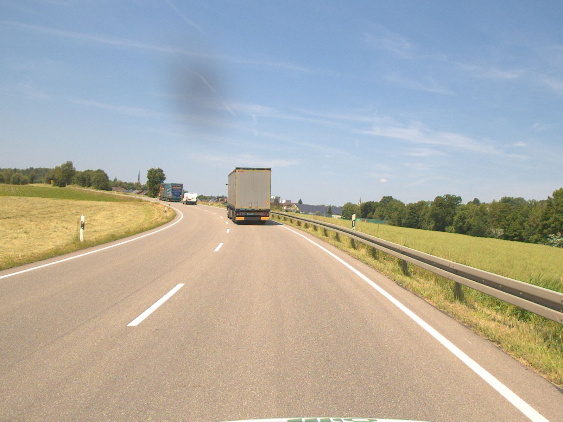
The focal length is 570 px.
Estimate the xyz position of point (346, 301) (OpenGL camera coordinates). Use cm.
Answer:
(106, -141, -924)

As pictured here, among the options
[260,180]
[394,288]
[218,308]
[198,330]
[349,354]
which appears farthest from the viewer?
[260,180]

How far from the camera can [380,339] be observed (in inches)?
262

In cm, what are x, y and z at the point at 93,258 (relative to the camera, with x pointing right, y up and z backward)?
(-538, -129, -1649)

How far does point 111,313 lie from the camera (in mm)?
8138

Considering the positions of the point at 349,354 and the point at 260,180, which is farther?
the point at 260,180

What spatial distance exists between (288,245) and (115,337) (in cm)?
1525

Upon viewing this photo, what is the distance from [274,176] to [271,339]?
1336 inches

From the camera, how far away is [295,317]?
793cm

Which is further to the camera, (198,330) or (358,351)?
(198,330)

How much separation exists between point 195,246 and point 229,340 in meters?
14.8

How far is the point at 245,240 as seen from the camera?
80.5ft

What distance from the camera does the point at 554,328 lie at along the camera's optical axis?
6.35 meters

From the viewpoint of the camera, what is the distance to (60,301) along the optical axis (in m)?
9.25

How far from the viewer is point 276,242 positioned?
23.4m

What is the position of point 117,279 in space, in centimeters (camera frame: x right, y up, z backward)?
(-339, -135, -1190)

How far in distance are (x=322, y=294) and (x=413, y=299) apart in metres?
1.59

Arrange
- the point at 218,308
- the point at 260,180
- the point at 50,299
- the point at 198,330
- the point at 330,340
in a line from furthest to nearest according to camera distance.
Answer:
the point at 260,180, the point at 50,299, the point at 218,308, the point at 198,330, the point at 330,340

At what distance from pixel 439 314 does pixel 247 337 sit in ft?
9.86

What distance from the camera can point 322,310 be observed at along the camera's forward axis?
8.43 meters

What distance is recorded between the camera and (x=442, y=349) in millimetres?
6153

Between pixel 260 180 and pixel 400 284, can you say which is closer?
pixel 400 284

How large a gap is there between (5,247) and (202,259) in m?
16.8
